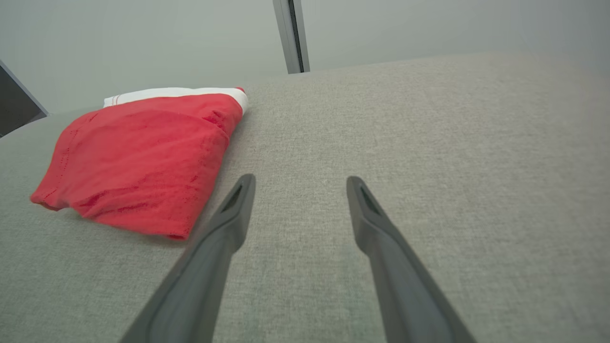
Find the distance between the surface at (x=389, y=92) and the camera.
26.4 cm
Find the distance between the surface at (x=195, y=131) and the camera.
18.3 cm
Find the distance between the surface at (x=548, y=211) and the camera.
13.6 cm
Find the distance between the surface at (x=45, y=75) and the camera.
74.2 cm
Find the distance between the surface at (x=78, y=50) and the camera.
67.2 cm
